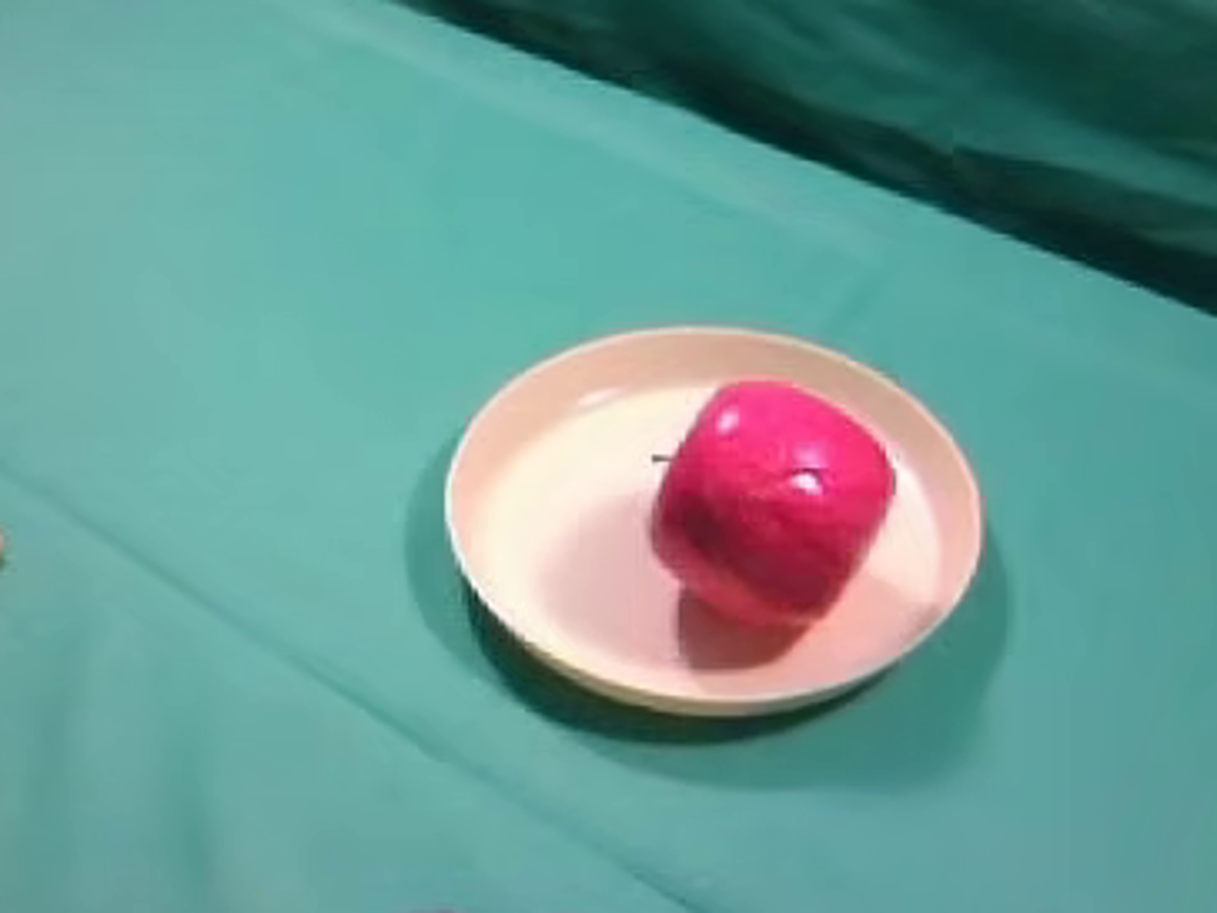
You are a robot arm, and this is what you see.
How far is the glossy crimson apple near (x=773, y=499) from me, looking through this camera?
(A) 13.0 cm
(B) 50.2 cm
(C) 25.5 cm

(B) 50.2 cm

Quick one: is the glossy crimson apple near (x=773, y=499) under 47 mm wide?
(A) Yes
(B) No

(B) No

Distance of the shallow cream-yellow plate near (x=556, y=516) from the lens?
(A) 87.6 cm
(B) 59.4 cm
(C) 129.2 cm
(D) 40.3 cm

(B) 59.4 cm

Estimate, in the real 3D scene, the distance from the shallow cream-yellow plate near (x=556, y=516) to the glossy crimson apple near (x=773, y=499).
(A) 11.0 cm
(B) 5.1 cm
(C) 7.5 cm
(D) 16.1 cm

(A) 11.0 cm

